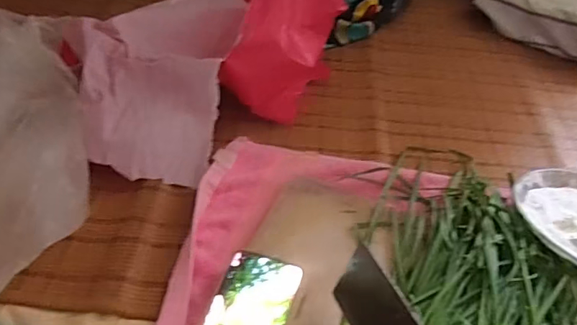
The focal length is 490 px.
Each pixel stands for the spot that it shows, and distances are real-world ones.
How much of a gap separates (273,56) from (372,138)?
17.3cm

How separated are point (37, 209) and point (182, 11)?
371mm

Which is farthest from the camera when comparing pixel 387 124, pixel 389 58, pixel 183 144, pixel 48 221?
pixel 389 58

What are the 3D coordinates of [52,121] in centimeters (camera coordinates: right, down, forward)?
(-26.3, -4.6, 54.3)

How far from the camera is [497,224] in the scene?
1.656ft

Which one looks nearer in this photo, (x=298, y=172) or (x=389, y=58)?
(x=298, y=172)

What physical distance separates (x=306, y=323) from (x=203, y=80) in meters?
0.339

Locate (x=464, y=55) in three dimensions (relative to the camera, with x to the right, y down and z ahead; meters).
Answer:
(0.297, -0.182, 0.822)

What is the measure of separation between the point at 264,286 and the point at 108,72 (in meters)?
0.335

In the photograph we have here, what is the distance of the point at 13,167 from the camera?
0.487 meters

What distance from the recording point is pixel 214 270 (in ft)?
1.661

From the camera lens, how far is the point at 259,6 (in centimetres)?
64.6

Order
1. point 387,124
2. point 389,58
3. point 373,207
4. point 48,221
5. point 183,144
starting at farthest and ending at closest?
point 389,58 > point 387,124 > point 183,144 > point 373,207 > point 48,221

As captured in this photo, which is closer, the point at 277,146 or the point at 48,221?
the point at 48,221

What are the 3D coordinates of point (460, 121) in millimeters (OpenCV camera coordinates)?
(248, -59, 706)

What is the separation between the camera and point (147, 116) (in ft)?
1.977

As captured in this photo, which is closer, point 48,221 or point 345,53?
point 48,221

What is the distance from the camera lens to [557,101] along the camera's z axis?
745 mm

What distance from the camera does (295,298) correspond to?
0.472 metres

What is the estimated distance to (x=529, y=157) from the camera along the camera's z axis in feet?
2.166

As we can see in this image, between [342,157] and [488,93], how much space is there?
28.2 cm

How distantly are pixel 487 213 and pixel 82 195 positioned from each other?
42.8 centimetres

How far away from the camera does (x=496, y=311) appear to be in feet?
1.400
